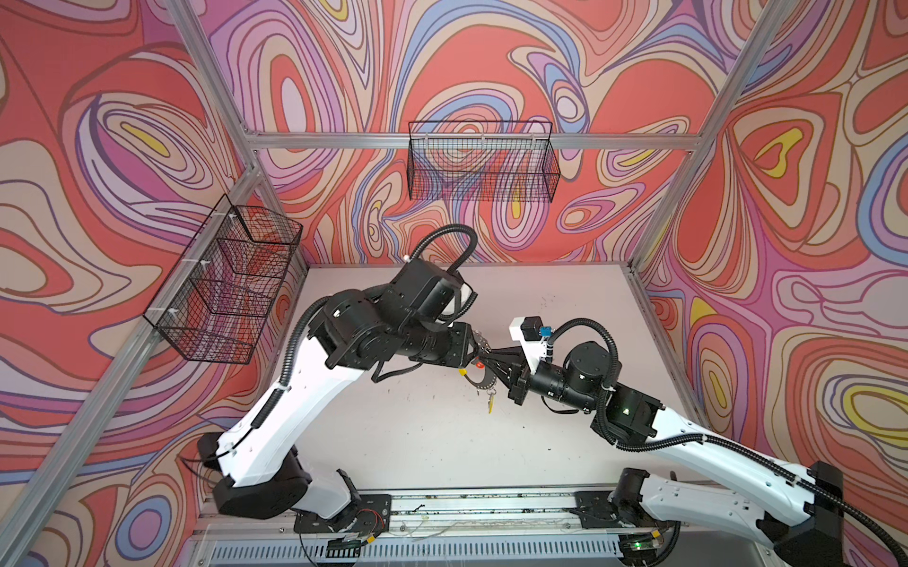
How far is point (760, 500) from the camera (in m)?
0.437
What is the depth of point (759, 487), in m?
0.429
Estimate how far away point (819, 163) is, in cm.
64.4
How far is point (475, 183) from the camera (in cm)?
104.9
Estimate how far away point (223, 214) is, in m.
0.807
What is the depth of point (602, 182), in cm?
105.6
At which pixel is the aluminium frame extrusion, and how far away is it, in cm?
(255, 134), 89.4 cm
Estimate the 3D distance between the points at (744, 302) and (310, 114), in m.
1.152
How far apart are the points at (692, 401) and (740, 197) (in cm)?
54.6
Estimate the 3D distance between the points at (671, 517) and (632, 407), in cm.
25.2
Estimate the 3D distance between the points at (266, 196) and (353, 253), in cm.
31.8
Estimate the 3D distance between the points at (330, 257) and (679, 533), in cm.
124.3
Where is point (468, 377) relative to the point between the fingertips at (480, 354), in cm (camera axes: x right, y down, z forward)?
-2.0, 5.4, 5.0
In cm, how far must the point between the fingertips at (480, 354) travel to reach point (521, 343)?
10.9
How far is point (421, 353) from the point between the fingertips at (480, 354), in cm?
19.5
